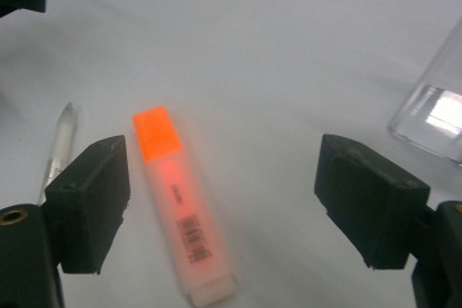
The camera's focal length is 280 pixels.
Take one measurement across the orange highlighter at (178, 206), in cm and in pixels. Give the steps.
True size ~ 2.4 cm
Endpoints: (159, 213), (202, 199)
Size in pixels = sqrt((202 - 159)**2 + (213 - 199)**2) = 45 px
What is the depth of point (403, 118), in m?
0.171
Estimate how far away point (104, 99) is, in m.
0.220
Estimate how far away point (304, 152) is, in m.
0.176
